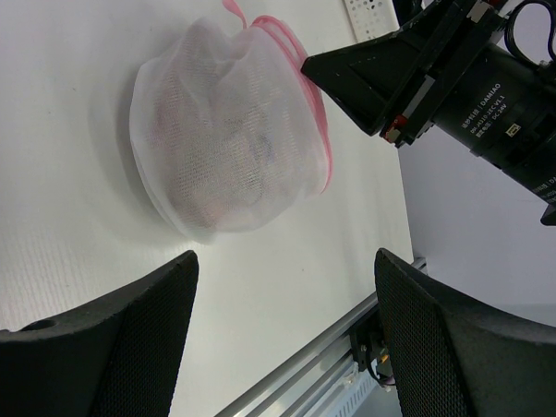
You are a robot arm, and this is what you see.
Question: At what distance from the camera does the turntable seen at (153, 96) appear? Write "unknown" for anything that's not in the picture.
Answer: unknown

